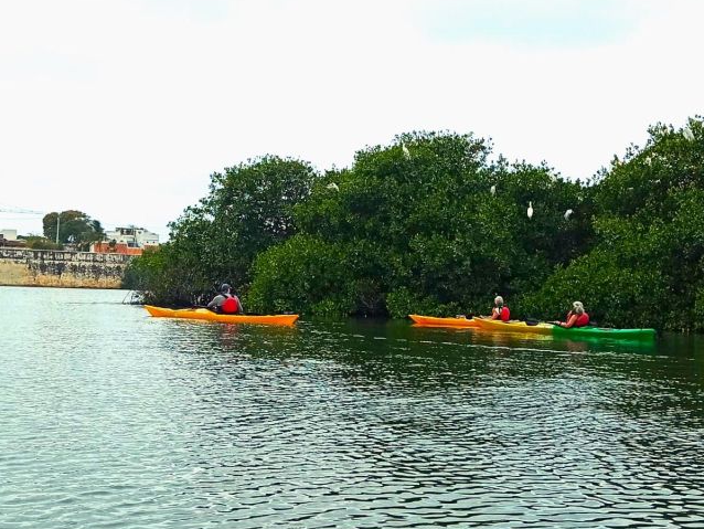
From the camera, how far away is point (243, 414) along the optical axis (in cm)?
1815

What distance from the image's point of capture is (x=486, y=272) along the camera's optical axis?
56.0m

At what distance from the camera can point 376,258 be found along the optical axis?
193ft

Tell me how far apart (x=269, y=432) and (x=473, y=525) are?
607 cm

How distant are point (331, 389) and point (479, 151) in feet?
146

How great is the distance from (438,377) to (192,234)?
49.1m

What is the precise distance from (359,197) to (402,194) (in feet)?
9.19

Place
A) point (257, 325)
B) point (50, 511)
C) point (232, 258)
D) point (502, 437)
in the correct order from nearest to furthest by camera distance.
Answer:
point (50, 511) < point (502, 437) < point (257, 325) < point (232, 258)

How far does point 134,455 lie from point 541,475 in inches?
237

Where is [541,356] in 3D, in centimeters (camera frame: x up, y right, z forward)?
(-310, 641, 3173)

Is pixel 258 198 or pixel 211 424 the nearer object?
pixel 211 424

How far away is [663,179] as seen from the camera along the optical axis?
50583 mm

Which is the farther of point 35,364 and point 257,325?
point 257,325

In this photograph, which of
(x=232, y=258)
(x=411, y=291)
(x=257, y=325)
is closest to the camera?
(x=257, y=325)

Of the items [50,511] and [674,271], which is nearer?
[50,511]

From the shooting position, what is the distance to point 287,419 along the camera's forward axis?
58.0ft

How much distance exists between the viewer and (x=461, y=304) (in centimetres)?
5679

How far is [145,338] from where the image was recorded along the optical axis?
37467 millimetres

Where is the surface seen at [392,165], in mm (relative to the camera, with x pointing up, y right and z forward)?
(6419, 2604, 60357)

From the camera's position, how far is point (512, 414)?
18.8m

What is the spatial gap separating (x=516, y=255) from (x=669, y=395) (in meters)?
34.0

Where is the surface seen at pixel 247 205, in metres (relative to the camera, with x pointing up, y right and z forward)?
(4.39, -7.81, 70.19)

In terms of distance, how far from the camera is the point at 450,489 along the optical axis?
1253 centimetres
